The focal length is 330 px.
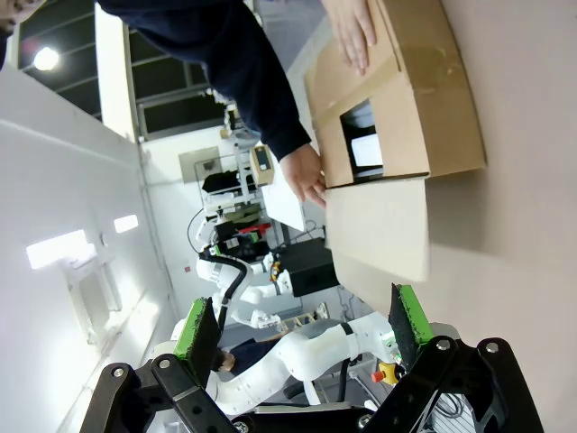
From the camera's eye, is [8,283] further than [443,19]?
Yes

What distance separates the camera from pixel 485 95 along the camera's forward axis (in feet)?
1.077

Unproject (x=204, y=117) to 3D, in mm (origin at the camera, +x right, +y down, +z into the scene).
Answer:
(-1436, -1791, 5252)

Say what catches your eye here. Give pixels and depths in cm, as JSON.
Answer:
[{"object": "box", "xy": [397, 126], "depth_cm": 37.1}]

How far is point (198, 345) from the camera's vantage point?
0.129m

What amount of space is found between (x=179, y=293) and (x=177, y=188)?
1.769m

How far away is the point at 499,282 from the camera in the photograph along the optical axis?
1.234ft

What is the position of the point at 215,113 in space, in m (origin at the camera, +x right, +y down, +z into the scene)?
(-1.246, -1.880, 5.304)

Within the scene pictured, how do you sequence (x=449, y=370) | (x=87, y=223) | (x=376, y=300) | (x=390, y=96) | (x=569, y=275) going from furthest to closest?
(x=87, y=223) → (x=376, y=300) → (x=390, y=96) → (x=569, y=275) → (x=449, y=370)

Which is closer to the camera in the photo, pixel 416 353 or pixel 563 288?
pixel 416 353

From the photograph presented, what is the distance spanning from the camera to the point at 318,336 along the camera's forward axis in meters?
0.902

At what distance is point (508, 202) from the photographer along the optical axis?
0.339 metres

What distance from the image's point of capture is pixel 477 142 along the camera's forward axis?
35.2 cm

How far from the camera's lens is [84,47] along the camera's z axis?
4.128 metres

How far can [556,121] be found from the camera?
240 millimetres

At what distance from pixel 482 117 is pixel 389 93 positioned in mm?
125

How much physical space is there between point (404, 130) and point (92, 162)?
137.76 inches

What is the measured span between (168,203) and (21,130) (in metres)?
3.431
